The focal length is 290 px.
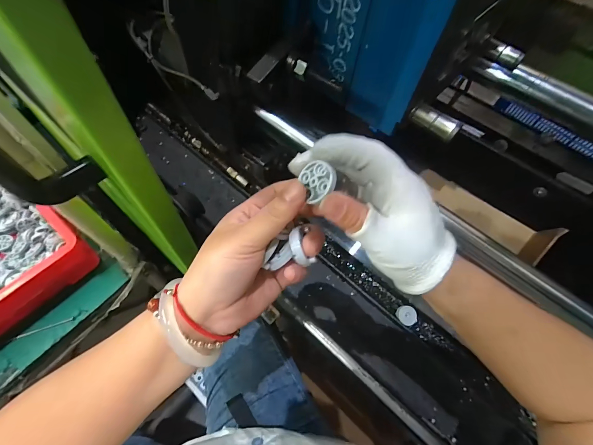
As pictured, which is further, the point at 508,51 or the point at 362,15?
the point at 508,51

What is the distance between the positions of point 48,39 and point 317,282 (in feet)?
1.424

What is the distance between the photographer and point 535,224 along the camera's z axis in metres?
0.778

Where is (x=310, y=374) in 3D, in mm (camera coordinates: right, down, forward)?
(38, 403, 775)

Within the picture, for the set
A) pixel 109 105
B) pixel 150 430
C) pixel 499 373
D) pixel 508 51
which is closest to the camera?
pixel 109 105

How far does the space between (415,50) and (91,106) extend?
0.342m

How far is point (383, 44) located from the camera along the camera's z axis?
365 millimetres

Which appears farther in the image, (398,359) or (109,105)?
(398,359)

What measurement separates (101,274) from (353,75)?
53.3 centimetres

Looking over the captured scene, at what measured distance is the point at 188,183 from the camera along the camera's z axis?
22.71 inches

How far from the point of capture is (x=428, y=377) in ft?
1.463

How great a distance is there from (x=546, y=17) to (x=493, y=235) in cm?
62.1

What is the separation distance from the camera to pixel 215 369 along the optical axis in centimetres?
49.0

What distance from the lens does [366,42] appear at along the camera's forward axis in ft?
1.242

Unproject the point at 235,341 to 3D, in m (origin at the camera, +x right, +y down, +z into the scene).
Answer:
(-0.102, 0.198, 0.489)

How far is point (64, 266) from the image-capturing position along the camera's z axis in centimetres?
49.8

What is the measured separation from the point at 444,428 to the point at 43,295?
0.652m

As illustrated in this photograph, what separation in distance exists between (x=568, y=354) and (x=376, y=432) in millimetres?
598

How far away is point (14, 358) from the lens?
0.451 m

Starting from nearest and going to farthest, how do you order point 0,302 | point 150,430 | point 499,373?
point 499,373
point 0,302
point 150,430

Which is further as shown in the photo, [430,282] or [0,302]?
[0,302]

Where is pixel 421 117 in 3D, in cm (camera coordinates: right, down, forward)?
(17.8, -15.0, 41.7)

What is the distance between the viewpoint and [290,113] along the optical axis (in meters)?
0.571
